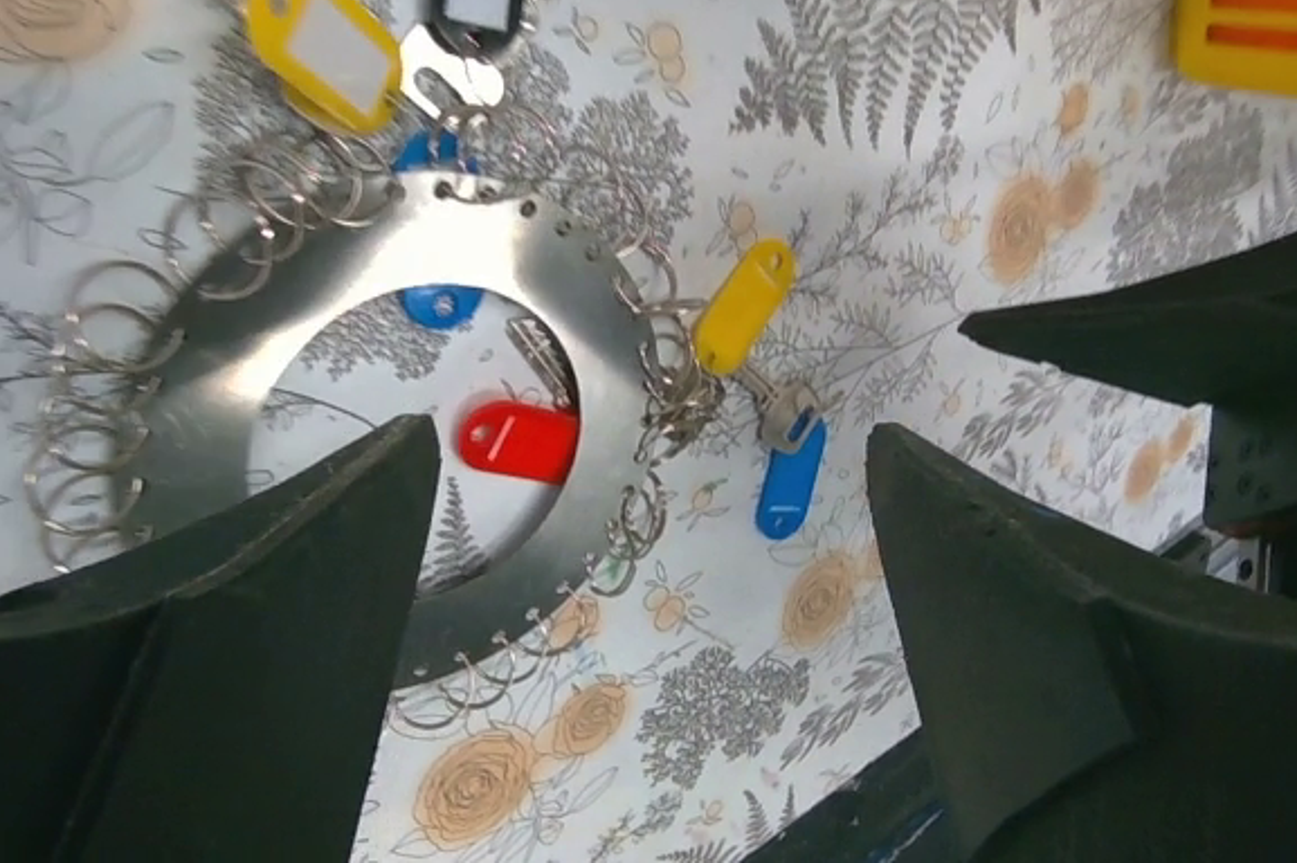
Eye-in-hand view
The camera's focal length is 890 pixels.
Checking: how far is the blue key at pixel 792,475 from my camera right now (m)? About 0.313 m.
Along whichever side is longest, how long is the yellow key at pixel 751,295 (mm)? About 48 mm.
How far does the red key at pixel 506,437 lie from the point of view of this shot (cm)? About 23.9 cm.
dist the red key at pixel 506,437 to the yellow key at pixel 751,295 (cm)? About 9.1 cm.
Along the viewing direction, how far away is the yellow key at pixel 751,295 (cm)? About 28.0 cm.
